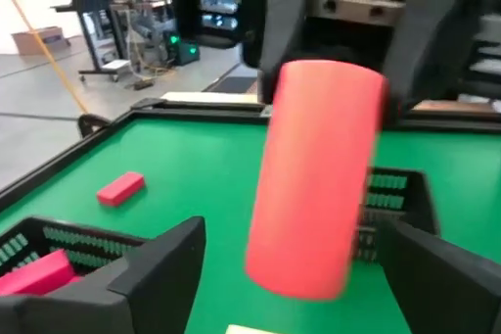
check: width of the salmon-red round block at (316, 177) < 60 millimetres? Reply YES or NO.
YES

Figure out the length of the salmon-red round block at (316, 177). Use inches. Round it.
3 inches

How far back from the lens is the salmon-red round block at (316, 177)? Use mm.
89 millimetres

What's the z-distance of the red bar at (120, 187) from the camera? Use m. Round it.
0.44 metres

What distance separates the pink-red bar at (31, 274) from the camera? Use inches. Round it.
11 inches

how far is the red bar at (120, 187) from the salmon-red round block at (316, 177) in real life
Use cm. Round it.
41 centimetres

